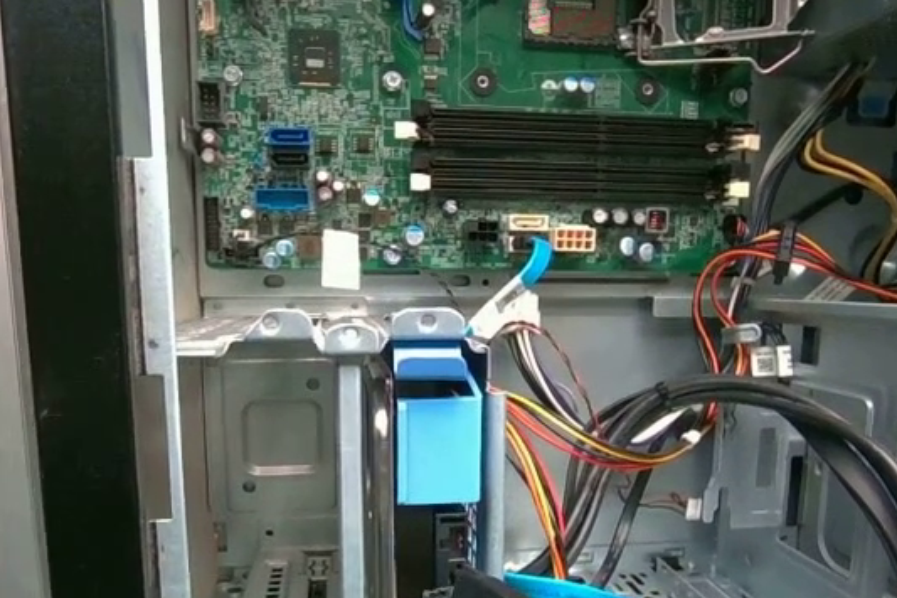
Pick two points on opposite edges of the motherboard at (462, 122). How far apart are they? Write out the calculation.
Real size ≈ 24.1 cm
Edge pixels: (196, 122), (741, 122)
Size in pixels = 741 − 196 = 545 px
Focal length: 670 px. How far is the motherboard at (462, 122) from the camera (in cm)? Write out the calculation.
Depth = focal length × real size / size in pixels = 670 × 24.1 / 545 = 29.6 cm
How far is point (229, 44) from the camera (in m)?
0.274
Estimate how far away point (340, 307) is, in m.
0.302
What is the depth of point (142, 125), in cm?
13.4
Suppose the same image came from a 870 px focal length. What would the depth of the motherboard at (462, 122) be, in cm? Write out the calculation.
Depth = focal length × real size / size in pixels = 870 × 24.1 / 545 = 38.5 cm
